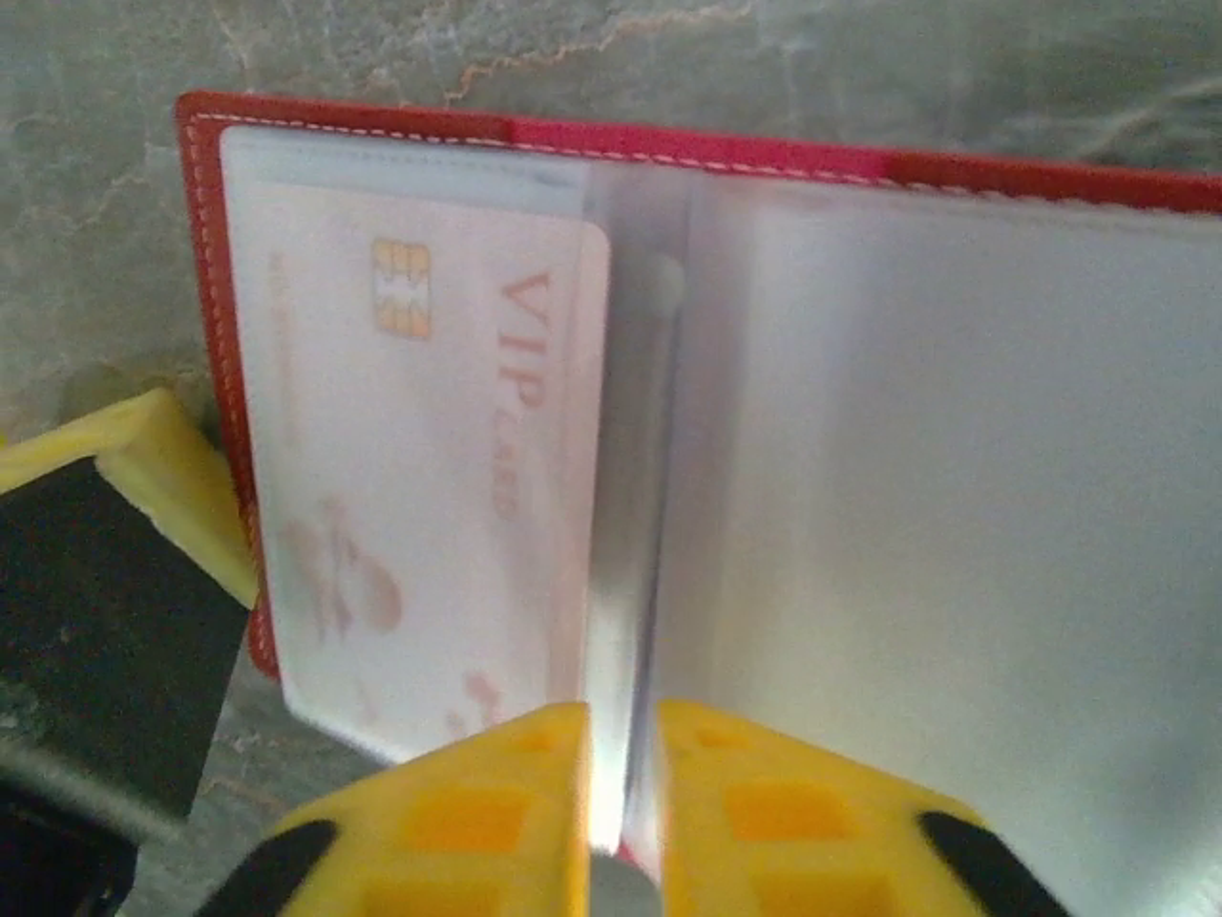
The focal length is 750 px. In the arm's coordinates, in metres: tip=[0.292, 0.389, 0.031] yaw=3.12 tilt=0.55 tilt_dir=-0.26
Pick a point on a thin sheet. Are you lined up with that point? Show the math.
Thin sheet: pixel (631, 575)
Spot straight below the gripper: (648, 702)
Gap right in the image ≈ -0.002 m
Gap up in the image ≈ 0.018 m
Image right, in the arm's axes = (cos(yaw), sin(yaw)) = (cos(3.12), sin(3.12)) = (-1.000, 0.022)
Image up, in the arm's axes = (-sin(yaw), cos(yaw)) = (-0.022, -1.000)
Move = gap right × image right + gap up × image up = -0.002 × (-1.000, 0.022) + 0.018 × (-0.022, -1.000) = (0.002, -0.018) m
Goal = tip + move = (0.292, 0.389) + (0.002, -0.018) = (0.294, 0.371) m
Length of the move = √(0.002² + (-0.018)²) = 0.018 m
Lined up (within 0.02 m)? 0.018 < 0.02, so yes
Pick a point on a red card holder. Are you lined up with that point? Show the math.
Red card holder: pixel (346, 130)
Spot straight below the gripper: (648, 702)
Gap right in the image ≈ -0.049 m
Gap up in the image ≈ 0.072 m
Image right, in the arm's axes = (cos(yaw), sin(yaw)) = (cos(3.12), sin(3.12)) = (-1.000, 0.022)
Image up, in the arm's axes = (-sin(yaw), cos(yaw)) = (-0.022, -1.000)
Move = gap right × image right + gap up × image up = -0.049 × (-1.000, 0.022) + 0.072 × (-0.022, -1.000) = (0.047, -0.073) m
Goal = tip + move = (0.292, 0.389) + (0.047, -0.073) = (0.339, 0.316) m
Length of the move = √(0.047² + (-0.073)²) = 0.087 m
Lined up (within 0.02 m)? 0.087 ≥ 0.02, so no
